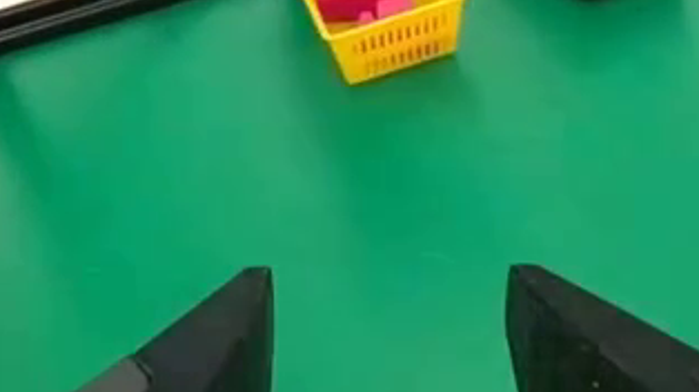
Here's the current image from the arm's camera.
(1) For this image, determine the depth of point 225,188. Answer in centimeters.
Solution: About 51.6cm
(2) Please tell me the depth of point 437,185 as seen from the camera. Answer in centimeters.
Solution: About 48.0cm
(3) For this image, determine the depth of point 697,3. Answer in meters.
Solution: About 0.561m
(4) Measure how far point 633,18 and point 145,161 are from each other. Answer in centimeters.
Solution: About 39.4cm
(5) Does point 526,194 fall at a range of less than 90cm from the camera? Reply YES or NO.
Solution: YES
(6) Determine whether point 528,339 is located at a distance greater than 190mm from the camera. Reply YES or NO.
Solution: NO
